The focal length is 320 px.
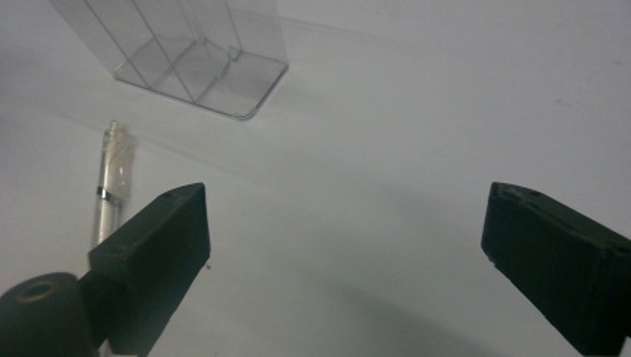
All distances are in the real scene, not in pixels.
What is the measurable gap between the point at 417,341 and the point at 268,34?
0.714 ft

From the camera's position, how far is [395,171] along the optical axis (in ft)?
0.577

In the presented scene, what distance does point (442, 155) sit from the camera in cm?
17.8

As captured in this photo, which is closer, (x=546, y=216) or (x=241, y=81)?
(x=546, y=216)

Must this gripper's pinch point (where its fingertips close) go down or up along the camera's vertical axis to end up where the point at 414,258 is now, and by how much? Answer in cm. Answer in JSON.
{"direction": "down", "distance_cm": 2.9}

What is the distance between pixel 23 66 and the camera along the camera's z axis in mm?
273

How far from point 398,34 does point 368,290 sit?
183 mm

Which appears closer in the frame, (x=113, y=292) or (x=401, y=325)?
(x=113, y=292)

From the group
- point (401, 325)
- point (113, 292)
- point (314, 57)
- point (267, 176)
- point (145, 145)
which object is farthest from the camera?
point (314, 57)

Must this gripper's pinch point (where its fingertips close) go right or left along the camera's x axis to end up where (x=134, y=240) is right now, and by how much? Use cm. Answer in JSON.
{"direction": "left", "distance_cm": 4.6}

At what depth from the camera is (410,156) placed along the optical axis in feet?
0.589

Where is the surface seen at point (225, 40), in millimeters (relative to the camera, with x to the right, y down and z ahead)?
(-60, -95, 220)

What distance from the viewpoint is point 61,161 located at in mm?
208

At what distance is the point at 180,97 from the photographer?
8.78 inches

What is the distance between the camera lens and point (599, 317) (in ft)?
0.198

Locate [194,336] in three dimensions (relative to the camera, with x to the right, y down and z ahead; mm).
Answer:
(-53, 70, 143)

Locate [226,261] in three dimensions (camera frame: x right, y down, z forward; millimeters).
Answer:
(-43, 41, 160)

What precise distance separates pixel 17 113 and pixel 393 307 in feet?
0.968

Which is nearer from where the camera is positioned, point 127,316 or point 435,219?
point 127,316

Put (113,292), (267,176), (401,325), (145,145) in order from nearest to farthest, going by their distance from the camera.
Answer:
(113,292)
(401,325)
(267,176)
(145,145)

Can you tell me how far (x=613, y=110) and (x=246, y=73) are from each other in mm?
224

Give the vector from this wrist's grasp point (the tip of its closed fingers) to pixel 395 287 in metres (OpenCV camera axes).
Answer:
(0.027, 0.041, 0.032)

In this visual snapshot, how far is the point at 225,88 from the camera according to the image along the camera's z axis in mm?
220

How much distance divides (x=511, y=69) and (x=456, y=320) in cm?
16.2

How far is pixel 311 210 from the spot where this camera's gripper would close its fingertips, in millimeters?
58

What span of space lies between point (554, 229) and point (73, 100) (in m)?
0.298

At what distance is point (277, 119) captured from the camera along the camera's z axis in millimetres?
205
